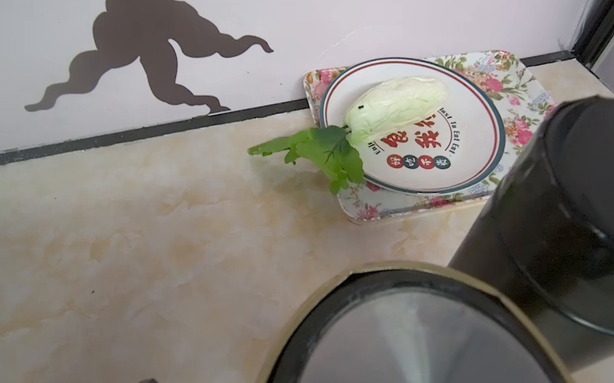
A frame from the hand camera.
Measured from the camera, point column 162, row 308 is 11.7 inches away.
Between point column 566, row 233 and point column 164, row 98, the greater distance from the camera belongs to point column 164, row 98.
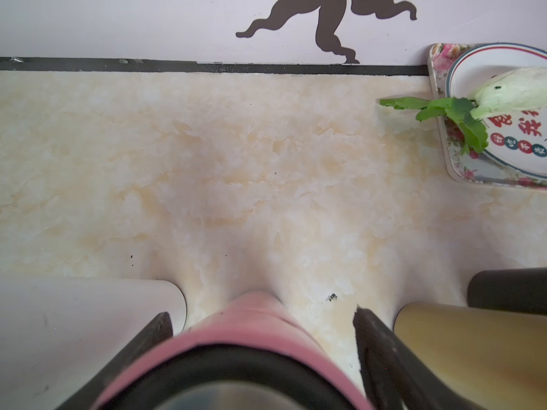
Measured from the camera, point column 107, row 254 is 9.9 inches away.
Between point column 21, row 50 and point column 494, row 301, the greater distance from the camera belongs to point column 21, row 50.
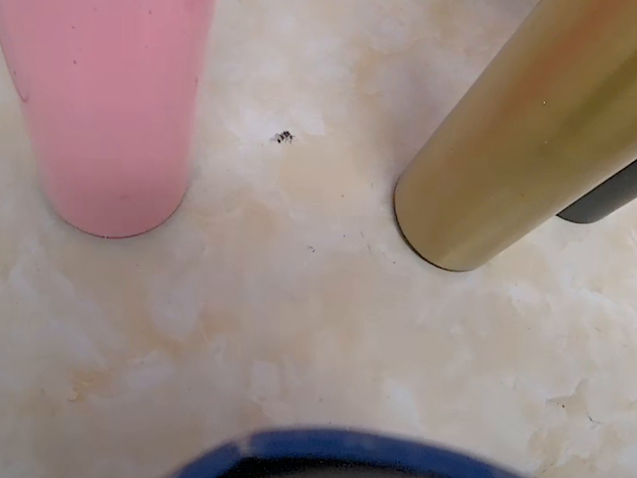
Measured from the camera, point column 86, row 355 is 10.1 inches away.
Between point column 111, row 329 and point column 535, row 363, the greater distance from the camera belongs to point column 535, row 363.
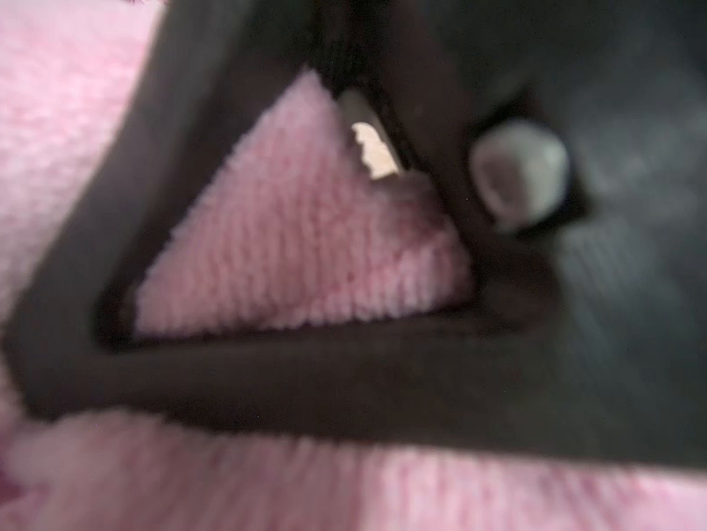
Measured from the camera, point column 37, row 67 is 2.1 inches away.
